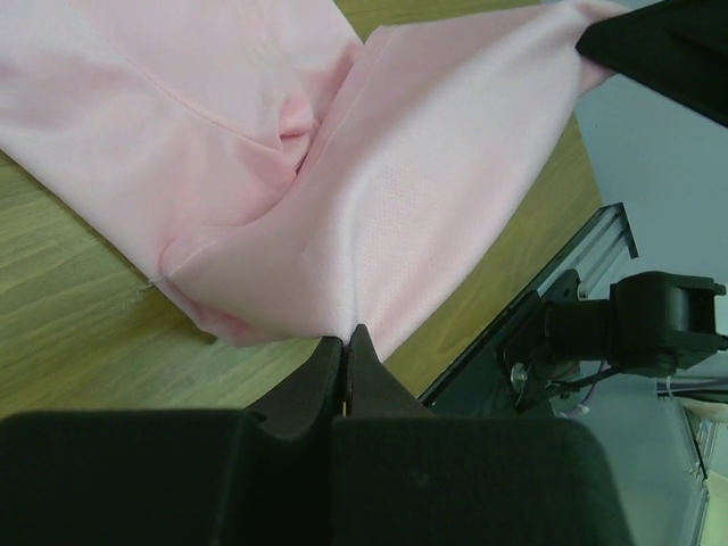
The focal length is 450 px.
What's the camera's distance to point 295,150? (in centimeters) 27.5
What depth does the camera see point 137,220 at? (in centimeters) 22.0
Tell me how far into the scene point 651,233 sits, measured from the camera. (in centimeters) 66.5
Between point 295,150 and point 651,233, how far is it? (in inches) 24.2
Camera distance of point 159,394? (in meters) 0.221
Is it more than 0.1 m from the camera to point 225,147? yes
